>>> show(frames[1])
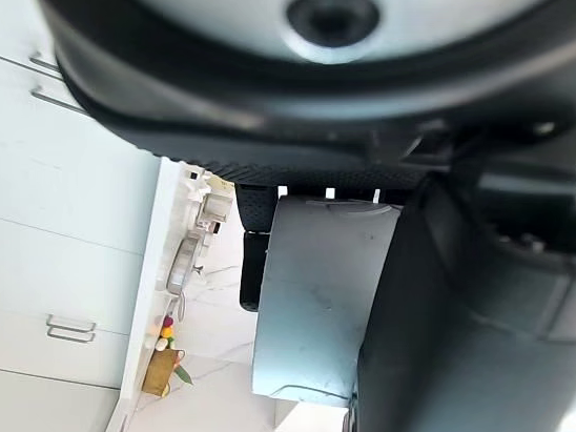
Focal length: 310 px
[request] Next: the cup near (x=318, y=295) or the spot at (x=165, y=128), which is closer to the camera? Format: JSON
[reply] {"estimate": "spot at (x=165, y=128)"}
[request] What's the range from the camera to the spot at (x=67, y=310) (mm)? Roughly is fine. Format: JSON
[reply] {"estimate_mm": 1052}
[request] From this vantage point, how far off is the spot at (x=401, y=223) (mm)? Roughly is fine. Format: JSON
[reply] {"estimate_mm": 64}
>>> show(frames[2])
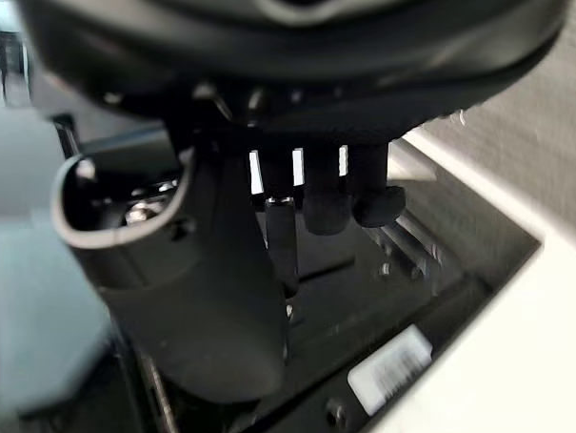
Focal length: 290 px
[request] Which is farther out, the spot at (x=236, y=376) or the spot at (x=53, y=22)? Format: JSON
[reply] {"estimate": "spot at (x=236, y=376)"}
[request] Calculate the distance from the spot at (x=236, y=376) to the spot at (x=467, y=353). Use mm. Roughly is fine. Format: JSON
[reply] {"estimate_mm": 171}
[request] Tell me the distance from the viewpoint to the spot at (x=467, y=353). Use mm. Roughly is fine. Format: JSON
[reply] {"estimate_mm": 184}
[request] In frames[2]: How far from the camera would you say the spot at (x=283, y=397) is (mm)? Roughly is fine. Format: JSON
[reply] {"estimate_mm": 158}
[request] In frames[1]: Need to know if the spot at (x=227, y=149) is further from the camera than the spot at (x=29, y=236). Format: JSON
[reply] {"estimate": false}
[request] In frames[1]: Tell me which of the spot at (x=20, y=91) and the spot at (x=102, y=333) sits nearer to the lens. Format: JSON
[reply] {"estimate": "spot at (x=20, y=91)"}
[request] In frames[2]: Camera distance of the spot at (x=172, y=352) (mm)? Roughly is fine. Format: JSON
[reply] {"estimate_mm": 65}
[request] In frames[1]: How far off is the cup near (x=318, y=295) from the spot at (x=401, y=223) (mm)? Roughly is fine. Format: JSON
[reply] {"estimate_mm": 43}
